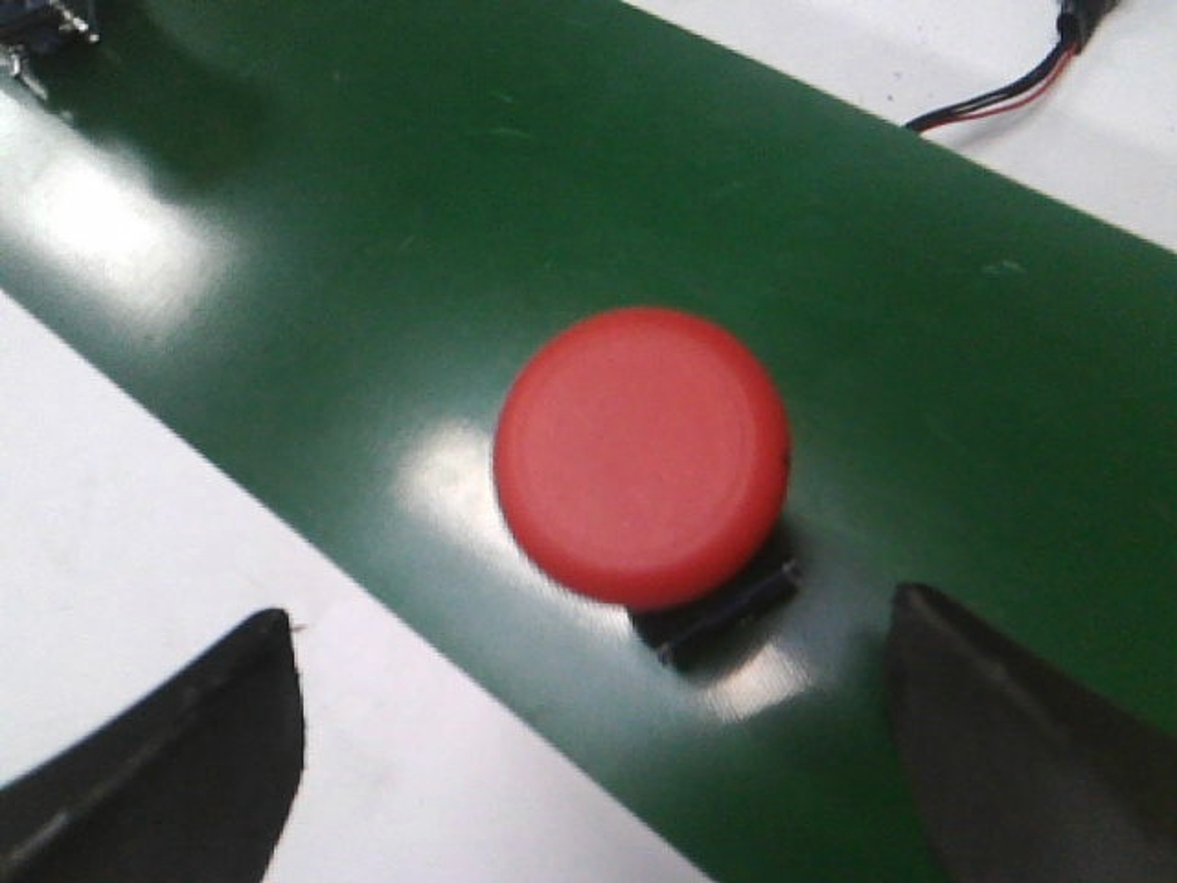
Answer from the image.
Width of the red button please. A rough figure will do. Don't use digits.
Thirty-eight millimetres
What distance separates the red button from the camera? A rough figure will do. Don't use digits.
One hundred eleven millimetres
How far is the green belt near (370,241) away from the red button near (642,455)? A rough figure will do. Don't use digits.
One hundred twenty-nine millimetres
